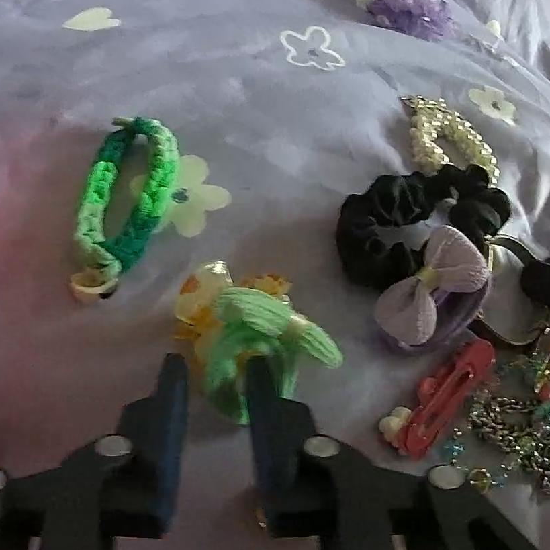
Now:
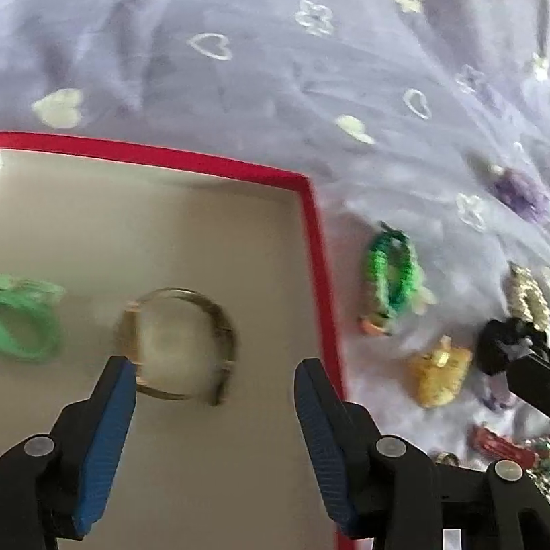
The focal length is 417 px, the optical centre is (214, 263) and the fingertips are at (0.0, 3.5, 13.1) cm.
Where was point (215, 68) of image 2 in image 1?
out of view
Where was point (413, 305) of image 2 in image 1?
[179, 223]
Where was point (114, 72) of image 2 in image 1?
out of view
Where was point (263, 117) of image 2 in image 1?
out of view
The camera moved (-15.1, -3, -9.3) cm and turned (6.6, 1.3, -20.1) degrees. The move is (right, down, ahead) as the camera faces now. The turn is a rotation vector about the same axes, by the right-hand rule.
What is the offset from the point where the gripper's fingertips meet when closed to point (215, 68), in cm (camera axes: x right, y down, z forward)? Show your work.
Same point in image 1: out of view, so can't triangulate
Estimated depth ≈ 31.4 cm
Right of the camera ≈ 0.1 cm
Down from the camera ≈ -15.9 cm
From the fingertips = (right, down, depth) - fingertips = (0.1, -15.9, 31.4) - (0.0, 3.5, 13.1) = (0.1, -19.4, 18.3) cm
Between the fingers? no
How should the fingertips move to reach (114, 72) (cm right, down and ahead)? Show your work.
Same point in image 1: out of view, so can't triangulate
Estimated depth ≈ 29.4 cm
Right of the camera ≈ -7.8 cm
Down from the camera ≈ -14.9 cm
From the fingertips = (right, down, depth) - fingertips = (-7.8, -14.9, 29.4) - (0.0, 3.5, 13.1) = (-7.8, -18.4, 16.3) cm
Between the fingers? no
